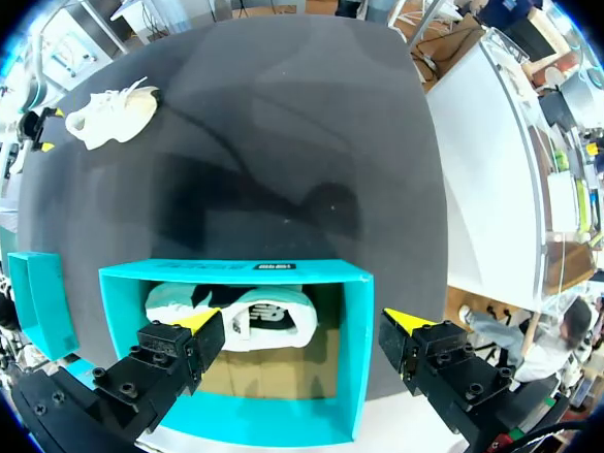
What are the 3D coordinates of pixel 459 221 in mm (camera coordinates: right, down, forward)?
(765, -28, 859)

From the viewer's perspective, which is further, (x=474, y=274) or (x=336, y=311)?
(x=474, y=274)

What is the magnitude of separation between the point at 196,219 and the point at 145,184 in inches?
5.88

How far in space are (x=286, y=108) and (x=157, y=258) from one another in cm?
37.6

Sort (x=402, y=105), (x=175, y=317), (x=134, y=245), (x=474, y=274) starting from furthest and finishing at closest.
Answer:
(x=474, y=274)
(x=402, y=105)
(x=134, y=245)
(x=175, y=317)

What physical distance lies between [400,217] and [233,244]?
0.985 ft

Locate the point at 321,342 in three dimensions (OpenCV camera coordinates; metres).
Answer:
(0.035, 0.207, 0.352)

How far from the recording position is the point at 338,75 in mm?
380

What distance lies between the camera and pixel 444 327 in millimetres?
71

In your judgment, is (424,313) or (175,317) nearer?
(175,317)

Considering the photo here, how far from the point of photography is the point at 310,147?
371 mm

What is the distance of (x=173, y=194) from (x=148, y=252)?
126 mm

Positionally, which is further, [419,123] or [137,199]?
[419,123]

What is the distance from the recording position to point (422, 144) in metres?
0.384

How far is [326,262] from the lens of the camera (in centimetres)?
32.9

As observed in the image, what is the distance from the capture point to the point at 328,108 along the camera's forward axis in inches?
14.78

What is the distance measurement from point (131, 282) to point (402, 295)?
489 millimetres

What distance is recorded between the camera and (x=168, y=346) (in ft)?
0.196

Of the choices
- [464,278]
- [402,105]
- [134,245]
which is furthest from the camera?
[464,278]

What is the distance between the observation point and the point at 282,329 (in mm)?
288

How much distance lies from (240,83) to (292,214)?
0.299 m

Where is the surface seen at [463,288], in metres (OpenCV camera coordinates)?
(0.837, 0.318, 0.876)

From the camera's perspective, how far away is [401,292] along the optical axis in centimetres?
36.9
